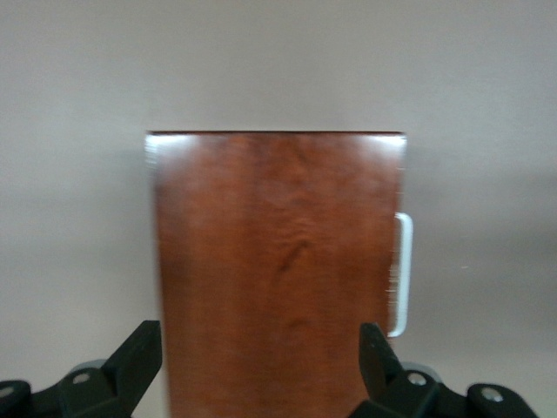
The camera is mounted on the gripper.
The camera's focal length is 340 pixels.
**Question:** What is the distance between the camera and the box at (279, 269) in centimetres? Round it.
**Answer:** 36 centimetres

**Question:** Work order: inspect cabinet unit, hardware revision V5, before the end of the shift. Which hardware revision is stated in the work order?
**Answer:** The work order states hardware revision V5.

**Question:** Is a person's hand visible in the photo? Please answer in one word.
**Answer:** No

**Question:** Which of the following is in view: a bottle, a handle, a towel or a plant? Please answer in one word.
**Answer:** Handle

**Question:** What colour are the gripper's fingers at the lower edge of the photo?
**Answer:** The gripper's fingers are black.

